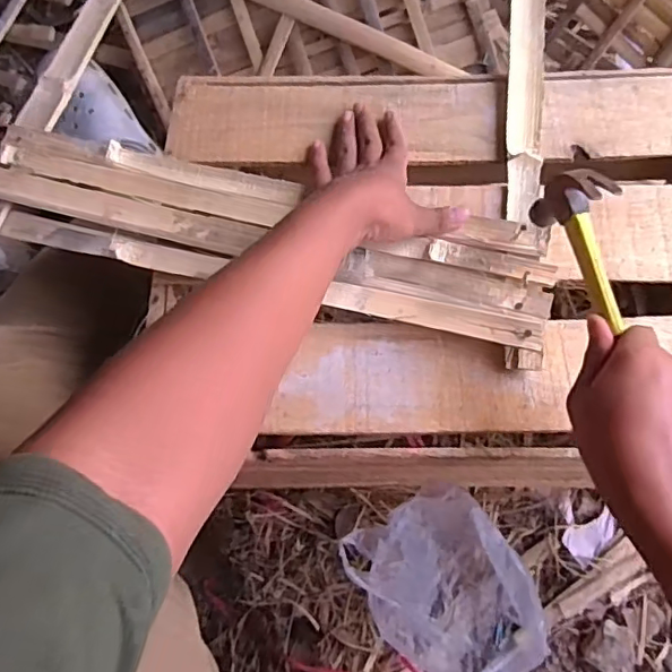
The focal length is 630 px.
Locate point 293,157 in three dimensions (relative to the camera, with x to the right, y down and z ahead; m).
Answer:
(-0.039, -0.170, 0.580)

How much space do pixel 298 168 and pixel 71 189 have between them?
197 millimetres

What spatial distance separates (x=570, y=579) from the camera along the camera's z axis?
781mm

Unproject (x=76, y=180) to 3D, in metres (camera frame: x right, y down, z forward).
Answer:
(-0.232, -0.142, 0.565)

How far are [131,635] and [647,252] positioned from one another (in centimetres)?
47.4

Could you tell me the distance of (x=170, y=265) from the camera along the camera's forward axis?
21.49 inches

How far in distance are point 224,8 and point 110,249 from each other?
20.85 inches

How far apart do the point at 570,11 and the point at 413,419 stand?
0.79 metres

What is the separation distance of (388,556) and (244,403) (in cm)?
45.9

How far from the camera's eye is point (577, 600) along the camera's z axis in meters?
0.77

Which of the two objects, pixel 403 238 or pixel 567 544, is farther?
pixel 567 544

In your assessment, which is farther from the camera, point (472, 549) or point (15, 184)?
point (472, 549)

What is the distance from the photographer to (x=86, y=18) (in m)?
0.65

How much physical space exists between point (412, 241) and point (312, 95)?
0.632ft

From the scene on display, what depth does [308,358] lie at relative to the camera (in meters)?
0.52

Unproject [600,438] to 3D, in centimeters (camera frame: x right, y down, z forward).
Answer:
(16.3, 6.1, 38.9)

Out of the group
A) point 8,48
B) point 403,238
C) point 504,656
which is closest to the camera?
point 403,238

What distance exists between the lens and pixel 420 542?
2.493 feet

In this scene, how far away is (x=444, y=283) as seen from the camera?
51.7 centimetres

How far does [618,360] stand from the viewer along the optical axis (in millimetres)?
395

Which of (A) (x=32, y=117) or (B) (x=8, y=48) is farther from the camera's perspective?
(B) (x=8, y=48)

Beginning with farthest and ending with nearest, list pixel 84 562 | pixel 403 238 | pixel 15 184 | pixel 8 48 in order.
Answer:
pixel 8 48 → pixel 15 184 → pixel 403 238 → pixel 84 562

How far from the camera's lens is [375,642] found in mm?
748
